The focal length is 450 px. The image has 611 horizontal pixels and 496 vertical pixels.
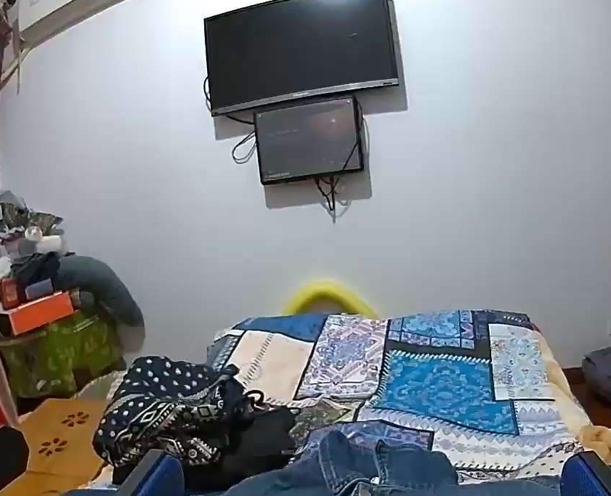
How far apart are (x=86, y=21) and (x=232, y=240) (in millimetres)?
1345

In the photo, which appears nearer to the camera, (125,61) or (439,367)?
(439,367)

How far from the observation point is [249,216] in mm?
1777

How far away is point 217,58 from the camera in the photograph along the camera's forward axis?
163.2cm

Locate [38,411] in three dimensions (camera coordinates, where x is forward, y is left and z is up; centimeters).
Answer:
(101.3, 74.5, -39.7)

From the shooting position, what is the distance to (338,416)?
2.182 feet

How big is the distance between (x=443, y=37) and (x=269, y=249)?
1068 millimetres

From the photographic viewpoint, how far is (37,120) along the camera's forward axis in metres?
1.909

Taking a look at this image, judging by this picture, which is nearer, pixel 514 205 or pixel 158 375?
pixel 158 375

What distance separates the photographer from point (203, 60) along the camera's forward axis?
1.712m

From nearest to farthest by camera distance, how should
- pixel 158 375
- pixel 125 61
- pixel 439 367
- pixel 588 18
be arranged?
pixel 158 375
pixel 439 367
pixel 588 18
pixel 125 61

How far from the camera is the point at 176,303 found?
1.897 meters

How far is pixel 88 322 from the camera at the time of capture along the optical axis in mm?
1740

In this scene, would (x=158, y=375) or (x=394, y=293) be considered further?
(x=394, y=293)

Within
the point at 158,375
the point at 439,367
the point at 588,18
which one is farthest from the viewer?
the point at 588,18

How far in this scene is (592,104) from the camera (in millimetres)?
1430

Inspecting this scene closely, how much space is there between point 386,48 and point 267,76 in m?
0.441

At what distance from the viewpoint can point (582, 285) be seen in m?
1.545

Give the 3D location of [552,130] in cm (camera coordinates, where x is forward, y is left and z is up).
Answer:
(148.5, -90.5, 48.7)

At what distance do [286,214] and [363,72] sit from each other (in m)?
0.614

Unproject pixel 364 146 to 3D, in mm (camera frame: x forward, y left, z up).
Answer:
(1640, -209, 383)

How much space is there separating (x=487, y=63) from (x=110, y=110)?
1560 millimetres

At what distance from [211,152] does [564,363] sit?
5.560 ft
